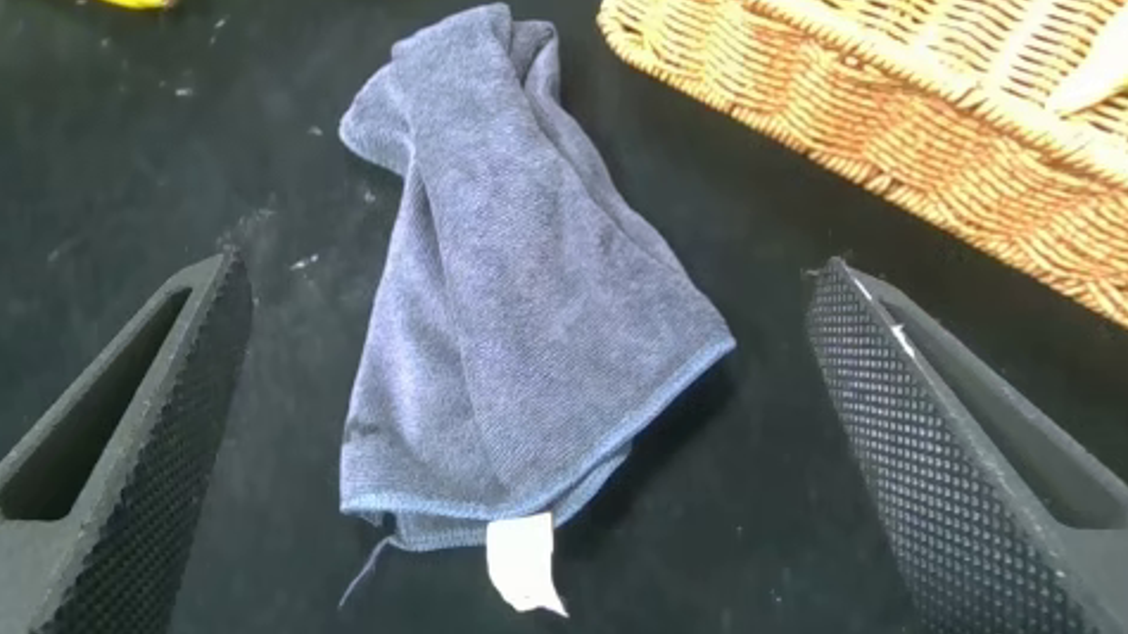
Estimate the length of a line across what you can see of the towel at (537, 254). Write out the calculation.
Real size ≈ 20.8 cm
Opposite edges: (537, 22), (537, 606)
Size in the image = 606 - 22 = 584 px
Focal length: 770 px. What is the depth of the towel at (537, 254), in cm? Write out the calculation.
Distance = focal length · real size / size in the image = 770 · 20.8 / 584 = 27.4 cm
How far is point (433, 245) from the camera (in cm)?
26.2
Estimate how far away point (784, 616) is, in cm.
24.1
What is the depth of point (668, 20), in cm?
27.6
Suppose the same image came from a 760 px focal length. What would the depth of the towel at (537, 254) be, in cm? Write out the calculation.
Distance = focal length · real size / size in the image = 760 · 20.8 / 584 = 27.1 cm
